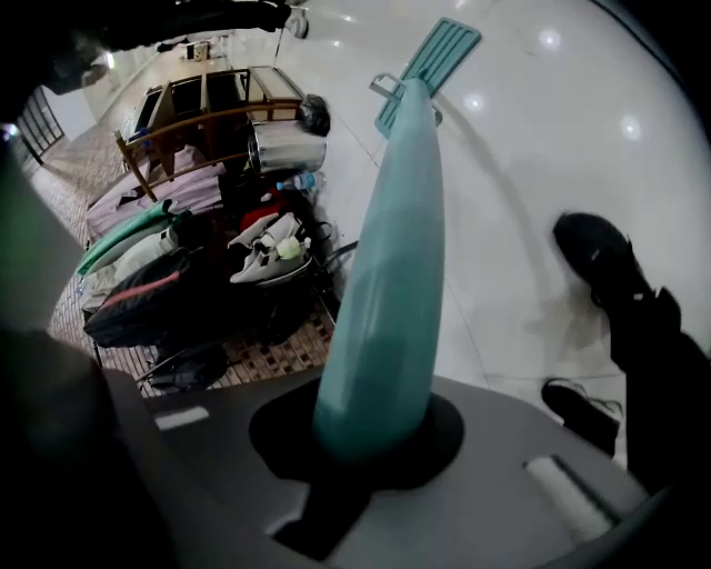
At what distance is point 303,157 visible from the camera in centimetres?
57.2

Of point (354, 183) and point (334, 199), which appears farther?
point (334, 199)

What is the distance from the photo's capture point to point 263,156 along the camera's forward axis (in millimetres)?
488

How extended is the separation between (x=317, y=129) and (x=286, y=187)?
10.04 inches

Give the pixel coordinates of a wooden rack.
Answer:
(211, 121)

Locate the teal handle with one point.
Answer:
(384,288)

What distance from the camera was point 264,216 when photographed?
0.652 metres

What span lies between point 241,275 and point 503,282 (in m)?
0.823

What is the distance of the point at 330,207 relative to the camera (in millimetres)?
732

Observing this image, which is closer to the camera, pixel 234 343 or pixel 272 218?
pixel 272 218

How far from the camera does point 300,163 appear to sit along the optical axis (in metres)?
0.592

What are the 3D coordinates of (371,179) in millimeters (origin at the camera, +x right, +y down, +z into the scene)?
(48, -322, 488)

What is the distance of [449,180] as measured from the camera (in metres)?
0.319

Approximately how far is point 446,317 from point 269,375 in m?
0.934

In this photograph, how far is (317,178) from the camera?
0.648 m

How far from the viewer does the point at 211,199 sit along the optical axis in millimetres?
736

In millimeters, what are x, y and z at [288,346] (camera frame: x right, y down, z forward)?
(-396, 384, 898)

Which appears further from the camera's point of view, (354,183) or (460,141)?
(354,183)

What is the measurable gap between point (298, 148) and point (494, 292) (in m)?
0.803
